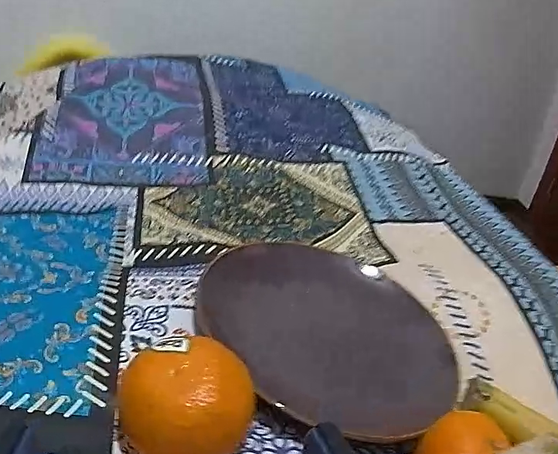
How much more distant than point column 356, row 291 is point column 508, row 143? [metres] 1.701 metres
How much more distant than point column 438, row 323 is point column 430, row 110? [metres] 1.472 metres
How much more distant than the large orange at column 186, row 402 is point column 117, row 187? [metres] 0.277 metres
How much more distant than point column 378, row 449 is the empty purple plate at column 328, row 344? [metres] 0.071 metres
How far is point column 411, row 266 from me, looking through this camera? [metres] 0.436 metres
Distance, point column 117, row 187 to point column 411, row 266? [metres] 0.303 metres
